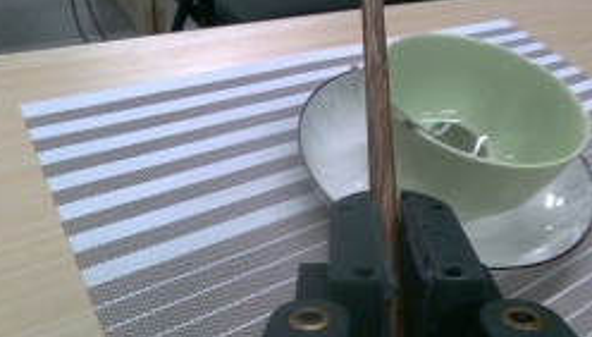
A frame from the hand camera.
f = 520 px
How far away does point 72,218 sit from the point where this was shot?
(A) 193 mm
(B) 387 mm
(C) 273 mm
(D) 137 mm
(C)
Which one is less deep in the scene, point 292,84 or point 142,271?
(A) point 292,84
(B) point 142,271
(B)
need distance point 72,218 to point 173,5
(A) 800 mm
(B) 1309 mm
(B)
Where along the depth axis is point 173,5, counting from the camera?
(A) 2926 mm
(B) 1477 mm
(B)
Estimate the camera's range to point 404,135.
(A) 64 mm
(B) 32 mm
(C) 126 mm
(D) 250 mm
(D)
